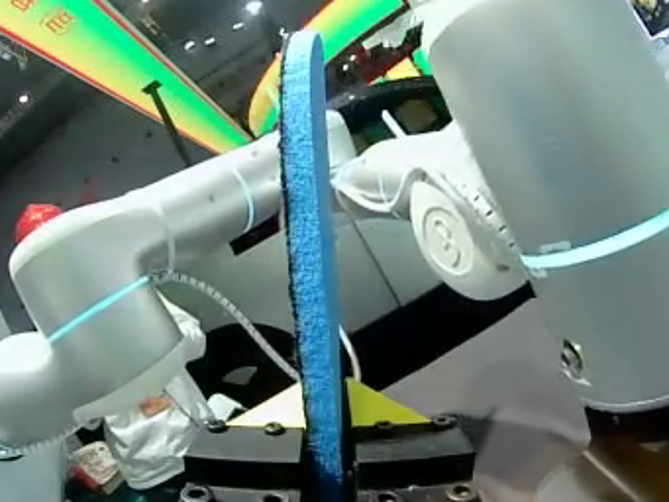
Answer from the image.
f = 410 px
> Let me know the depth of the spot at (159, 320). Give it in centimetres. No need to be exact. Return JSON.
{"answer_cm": 36}
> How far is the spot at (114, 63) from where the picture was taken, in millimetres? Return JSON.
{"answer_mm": 5285}
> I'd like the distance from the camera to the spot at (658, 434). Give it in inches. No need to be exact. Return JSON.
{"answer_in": 5}
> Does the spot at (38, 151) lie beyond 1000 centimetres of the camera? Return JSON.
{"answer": false}
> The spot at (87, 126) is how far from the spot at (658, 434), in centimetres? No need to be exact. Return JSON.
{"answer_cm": 732}
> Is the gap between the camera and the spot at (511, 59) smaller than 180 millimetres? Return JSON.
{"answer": true}
